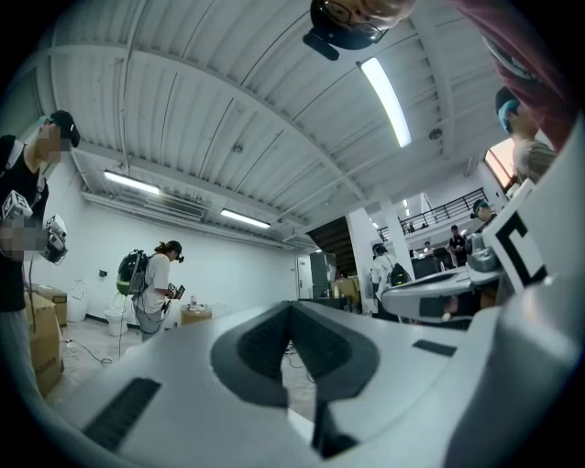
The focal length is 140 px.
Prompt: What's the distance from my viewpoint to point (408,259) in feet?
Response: approx. 6.0 feet

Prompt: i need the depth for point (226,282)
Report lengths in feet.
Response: approx. 10.5 feet

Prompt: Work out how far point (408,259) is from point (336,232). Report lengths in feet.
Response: approx. 6.6 feet

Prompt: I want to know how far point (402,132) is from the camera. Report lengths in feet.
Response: approx. 3.6 feet

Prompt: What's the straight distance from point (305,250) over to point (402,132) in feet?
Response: approx. 14.7 feet

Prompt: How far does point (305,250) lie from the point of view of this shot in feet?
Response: approx. 16.9 feet

